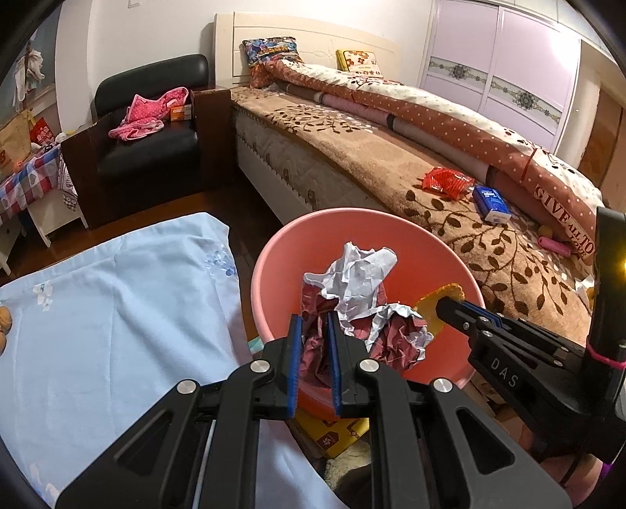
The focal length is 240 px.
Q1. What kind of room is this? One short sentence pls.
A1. It's a bedroom with a bed, an armchair and a wardrobe.

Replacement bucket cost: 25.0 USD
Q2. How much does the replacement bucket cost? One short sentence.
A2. The replacement bucket costs 25.0 USD.

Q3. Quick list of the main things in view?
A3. Bed, pillows, armchair, pink bucket, crumpled wrapper, wardrobe, blue cloth

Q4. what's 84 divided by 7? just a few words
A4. It's 12

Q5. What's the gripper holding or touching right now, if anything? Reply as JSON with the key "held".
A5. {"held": "crumpled silver and dark red wrapper"}

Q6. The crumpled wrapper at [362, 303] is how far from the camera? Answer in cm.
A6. 13.0 cm

